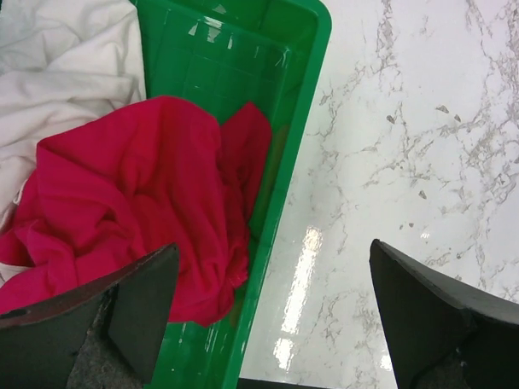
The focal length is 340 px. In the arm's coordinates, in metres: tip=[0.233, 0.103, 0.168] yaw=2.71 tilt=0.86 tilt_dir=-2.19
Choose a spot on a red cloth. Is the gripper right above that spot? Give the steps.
Red cloth: at (148, 177)
Going straight down, the gripper lands at: (243, 224)
Error right in the picture: about -0.069 m
Error up in the picture: about 0.037 m
Picture right, in the arm's axes = (cos(yaw), sin(yaw)) = (cos(2.71), sin(2.71)) = (-0.908, 0.418)
Picture up, in the arm's axes = (-sin(yaw), cos(yaw)) = (-0.418, -0.908)
Move = error right * picture right + error up * picture up = -0.069 * (-0.908, 0.418) + 0.037 * (-0.418, -0.908) = (0.047, -0.062) m
Goal = tip + move = (0.233, 0.103) + (0.047, -0.062) = (0.280, 0.041) m
Distance to move = sqrt(0.047^2 + (-0.062)^2) = 0.078 m
Lined up (within 0.02 m)? 0.078 >= 0.02, so no
